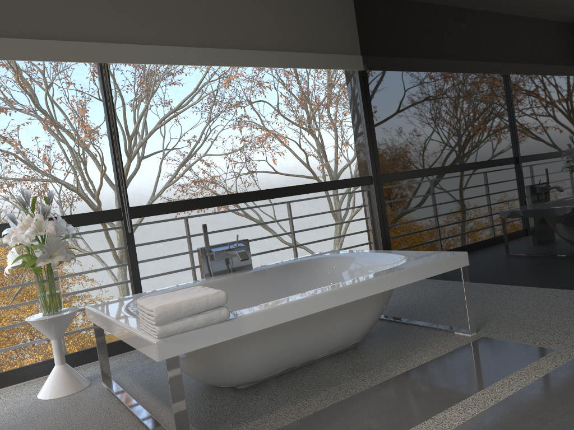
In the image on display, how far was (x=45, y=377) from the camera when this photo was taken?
341 cm

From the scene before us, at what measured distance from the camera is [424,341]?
3012mm

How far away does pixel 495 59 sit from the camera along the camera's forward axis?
3.95 metres

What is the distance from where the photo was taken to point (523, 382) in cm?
225

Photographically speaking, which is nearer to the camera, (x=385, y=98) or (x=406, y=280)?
(x=406, y=280)

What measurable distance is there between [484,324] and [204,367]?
181 cm

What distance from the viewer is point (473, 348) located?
9.11 feet

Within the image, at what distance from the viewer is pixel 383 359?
281cm

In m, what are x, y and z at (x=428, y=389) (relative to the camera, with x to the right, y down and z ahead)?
(0.66, 0.84, 2.32)

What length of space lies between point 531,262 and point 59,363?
11.4 feet

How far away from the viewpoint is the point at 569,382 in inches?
86.4

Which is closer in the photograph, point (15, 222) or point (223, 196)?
point (15, 222)

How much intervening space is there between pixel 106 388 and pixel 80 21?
259cm

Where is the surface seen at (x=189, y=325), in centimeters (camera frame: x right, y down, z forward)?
(-39, 46, 200)

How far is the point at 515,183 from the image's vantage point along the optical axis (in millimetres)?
3944

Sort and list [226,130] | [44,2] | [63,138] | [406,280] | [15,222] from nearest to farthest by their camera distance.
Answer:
[406,280] < [15,222] < [44,2] < [226,130] < [63,138]

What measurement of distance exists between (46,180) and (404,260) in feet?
50.1

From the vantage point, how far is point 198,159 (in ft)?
53.8

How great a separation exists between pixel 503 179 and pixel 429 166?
29.8 inches

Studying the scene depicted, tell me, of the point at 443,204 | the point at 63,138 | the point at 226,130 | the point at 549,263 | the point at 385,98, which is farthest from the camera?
the point at 63,138

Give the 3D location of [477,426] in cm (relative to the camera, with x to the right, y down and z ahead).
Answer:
(74, 84, 193)

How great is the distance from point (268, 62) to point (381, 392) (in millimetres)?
3153

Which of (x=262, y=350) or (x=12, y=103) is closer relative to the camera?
(x=262, y=350)
